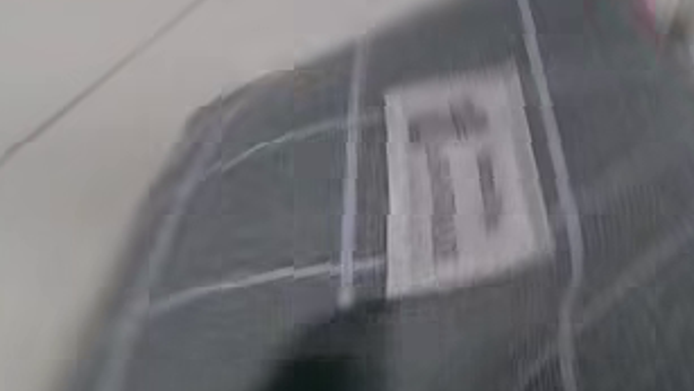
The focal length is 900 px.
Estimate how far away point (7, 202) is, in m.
0.240
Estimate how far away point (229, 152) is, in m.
0.157
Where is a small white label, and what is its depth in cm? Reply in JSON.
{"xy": [466, 200], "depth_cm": 12.3}
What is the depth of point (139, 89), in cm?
27.7
